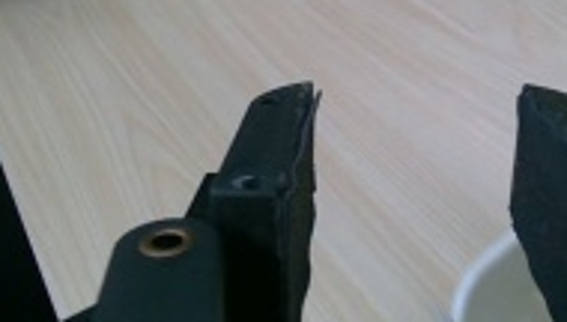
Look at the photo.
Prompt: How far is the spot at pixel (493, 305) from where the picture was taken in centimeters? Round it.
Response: 19 cm

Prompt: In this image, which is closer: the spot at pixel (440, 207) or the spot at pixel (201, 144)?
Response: The spot at pixel (440, 207)

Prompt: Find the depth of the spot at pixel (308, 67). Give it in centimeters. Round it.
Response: 34 cm

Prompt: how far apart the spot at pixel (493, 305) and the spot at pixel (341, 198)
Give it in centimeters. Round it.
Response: 10 cm

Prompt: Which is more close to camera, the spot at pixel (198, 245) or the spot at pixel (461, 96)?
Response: The spot at pixel (198, 245)

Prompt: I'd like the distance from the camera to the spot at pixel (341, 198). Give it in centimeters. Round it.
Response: 28 cm

